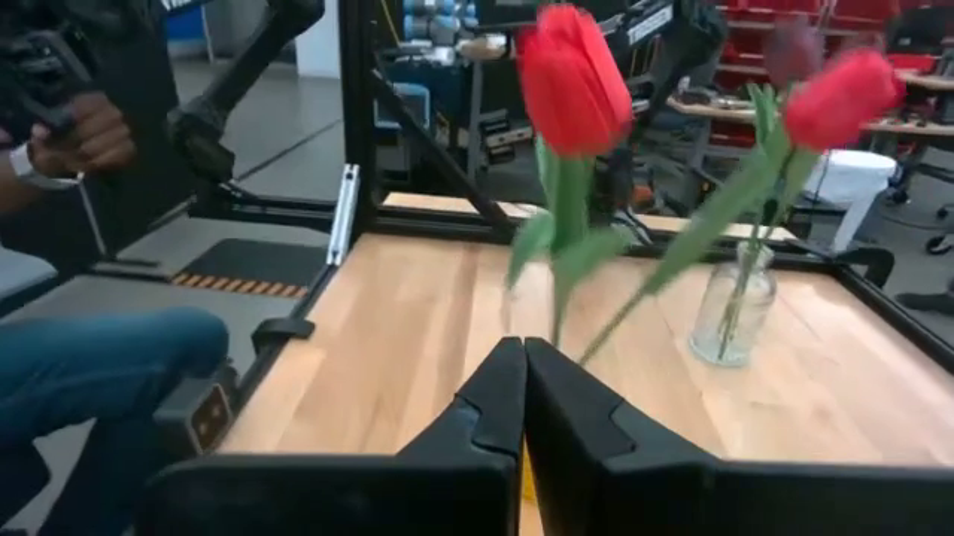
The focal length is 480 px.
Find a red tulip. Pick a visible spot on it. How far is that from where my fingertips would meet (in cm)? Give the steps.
Where the fingertips would meet: at (526, 352), depth ≈ 10.9 cm
Red tulip: at (853, 91), depth ≈ 21.5 cm
Ahead = object depth - fingertip depth = 21.5 - 10.9 = 10.6 cm
Right of the fingertips ≈ 15.8 cm
Down from the fingertips ≈ -10.0 cm
Straight-line distance = √(ahead² + right² + down²) = √(10.6² + 15.8² + (-10.0)²) = 21.5 cm
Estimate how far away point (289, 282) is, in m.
2.198
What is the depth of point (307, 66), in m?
5.468
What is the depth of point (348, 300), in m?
0.581
